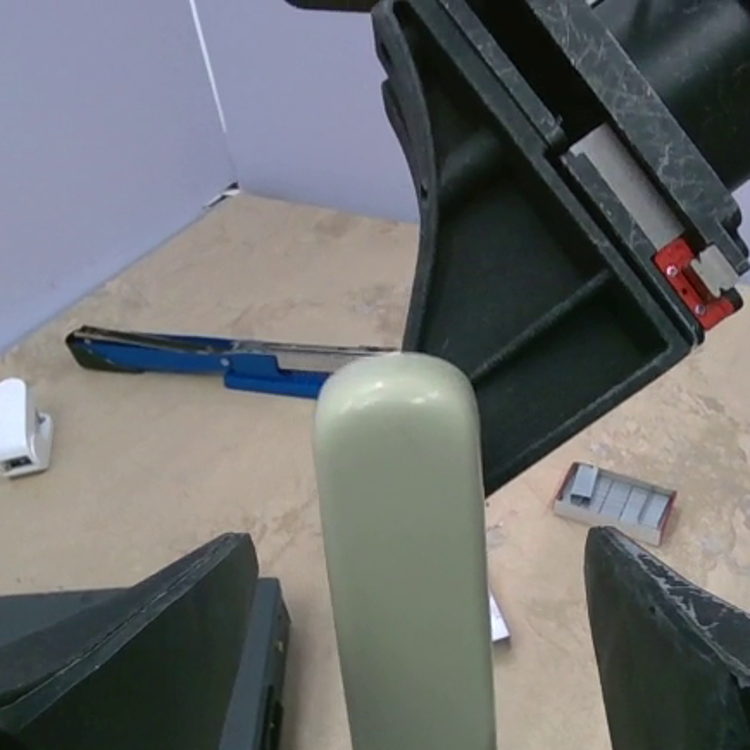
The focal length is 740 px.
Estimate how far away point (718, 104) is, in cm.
16.1
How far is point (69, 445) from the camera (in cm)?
53.1
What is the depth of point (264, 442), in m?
0.526
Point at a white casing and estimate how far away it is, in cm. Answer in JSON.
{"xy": [19, 423], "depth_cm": 50.0}
